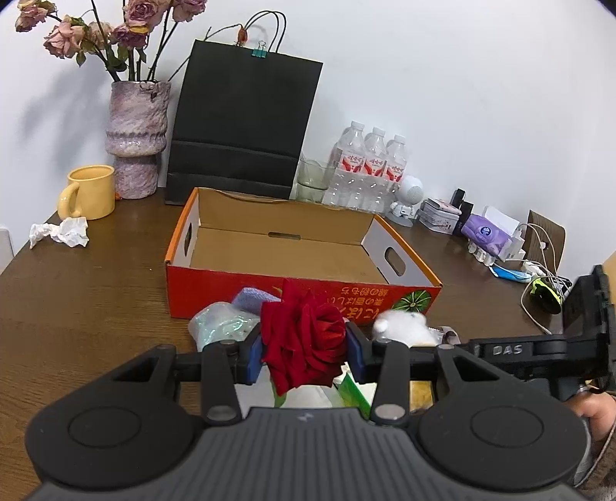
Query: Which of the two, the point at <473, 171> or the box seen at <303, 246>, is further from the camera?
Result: the point at <473, 171>
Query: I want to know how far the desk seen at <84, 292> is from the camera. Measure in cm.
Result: about 27.0 centimetres
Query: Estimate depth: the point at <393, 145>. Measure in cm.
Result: about 67.9 centimetres
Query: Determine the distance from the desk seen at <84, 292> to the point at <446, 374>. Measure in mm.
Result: about 367 millimetres
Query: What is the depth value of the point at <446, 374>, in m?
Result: about 0.075 metres
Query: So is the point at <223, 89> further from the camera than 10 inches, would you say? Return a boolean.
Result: true
